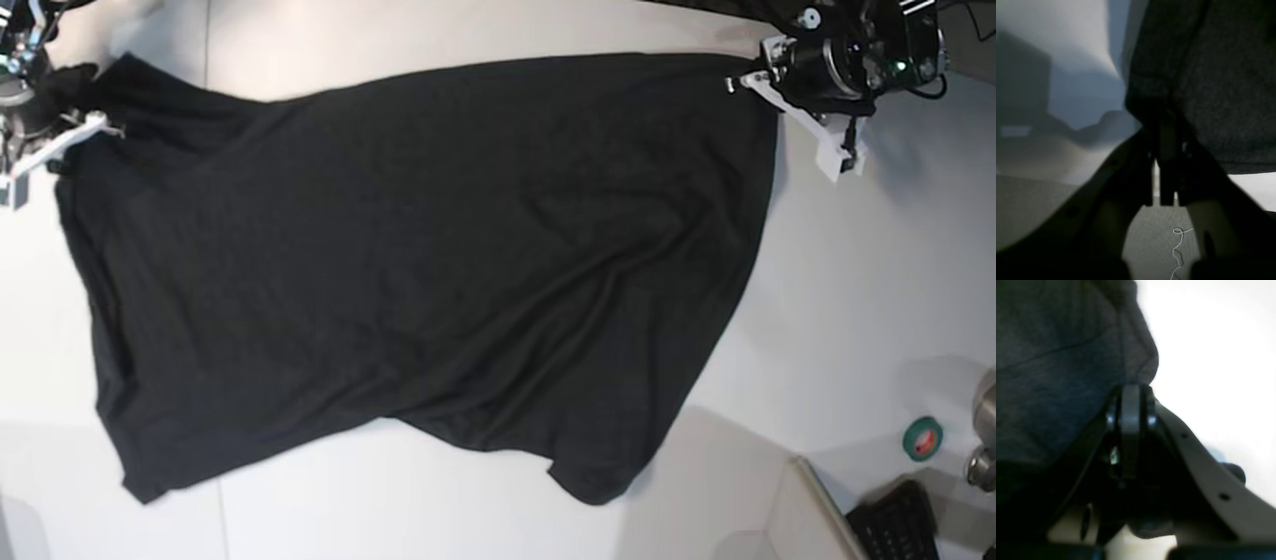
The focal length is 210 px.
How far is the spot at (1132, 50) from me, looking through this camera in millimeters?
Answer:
111
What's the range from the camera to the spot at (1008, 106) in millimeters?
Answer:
130
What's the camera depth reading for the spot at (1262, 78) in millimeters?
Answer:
114
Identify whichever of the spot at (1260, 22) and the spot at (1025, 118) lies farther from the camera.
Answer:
spot at (1025, 118)
